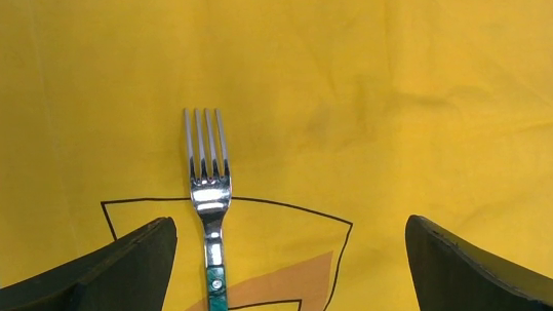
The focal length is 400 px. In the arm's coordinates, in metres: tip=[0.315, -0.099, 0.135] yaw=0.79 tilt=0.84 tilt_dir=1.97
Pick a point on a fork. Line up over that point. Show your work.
Fork: pixel (209, 188)
Where the gripper would land: (223, 189)
Error right in the image ≈ -0.009 m
Error up in the image ≈ 0.001 m
Image right, in the arm's axes = (cos(yaw), sin(yaw)) = (cos(0.79), sin(0.79)) = (0.704, 0.710)
Image up, in the arm's axes = (-sin(yaw), cos(yaw)) = (-0.710, 0.704)
Move = error right · image right + error up · image up = -0.009 · (0.704, 0.710) + 0.001 · (-0.710, 0.704) = (-0.007, -0.006) m
Target = tip + move = (0.315, -0.099) + (-0.007, -0.006) = (0.308, -0.105) m
Distance to move = √((-0.007)² + (-0.006)²) = 0.009 m
Lined up before moving (within 0.02 m)? 0.009 < 0.02, so yes
